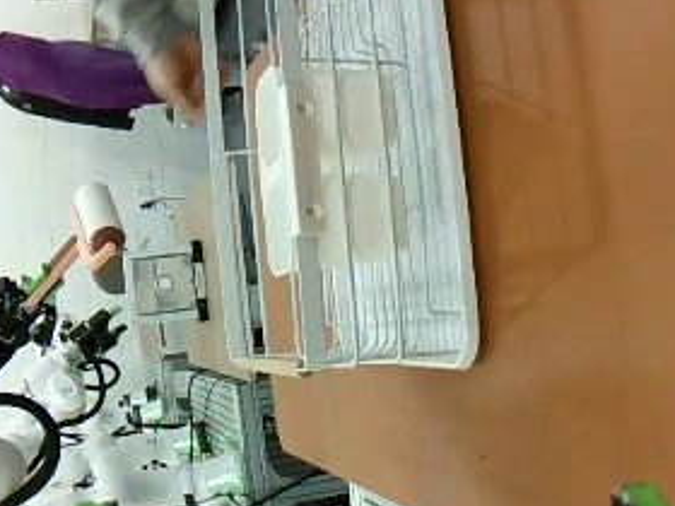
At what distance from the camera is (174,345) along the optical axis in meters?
3.32

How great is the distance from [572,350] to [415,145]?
0.22m

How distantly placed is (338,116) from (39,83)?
3.56 meters

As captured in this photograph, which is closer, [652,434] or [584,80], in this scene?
[652,434]

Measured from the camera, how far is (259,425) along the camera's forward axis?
2.27 m

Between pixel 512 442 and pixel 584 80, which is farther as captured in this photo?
pixel 512 442

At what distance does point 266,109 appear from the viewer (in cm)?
68.5

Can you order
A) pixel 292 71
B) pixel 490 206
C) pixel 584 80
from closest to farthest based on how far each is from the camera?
pixel 584 80, pixel 292 71, pixel 490 206

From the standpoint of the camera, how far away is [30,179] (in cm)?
483.2

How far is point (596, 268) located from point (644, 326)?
59 millimetres

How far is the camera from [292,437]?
4.420 ft

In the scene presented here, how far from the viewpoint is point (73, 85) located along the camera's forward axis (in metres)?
3.91

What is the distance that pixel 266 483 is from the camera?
2.24 meters

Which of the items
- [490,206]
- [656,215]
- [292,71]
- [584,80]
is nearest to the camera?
[656,215]

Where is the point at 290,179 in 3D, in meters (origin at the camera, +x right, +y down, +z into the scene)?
(-0.033, -0.052, 0.616)

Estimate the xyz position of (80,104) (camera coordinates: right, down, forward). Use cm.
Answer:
(-121.4, -70.5, 397.6)

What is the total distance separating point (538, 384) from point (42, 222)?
461.5 centimetres

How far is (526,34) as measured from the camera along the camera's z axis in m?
0.60

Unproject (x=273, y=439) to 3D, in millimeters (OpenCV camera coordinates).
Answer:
(-172, 494, 2276)

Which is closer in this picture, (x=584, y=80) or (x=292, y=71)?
(x=584, y=80)

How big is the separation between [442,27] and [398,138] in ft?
0.33

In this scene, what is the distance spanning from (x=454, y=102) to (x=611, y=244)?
20.4 cm

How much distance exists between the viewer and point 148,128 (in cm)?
525.2
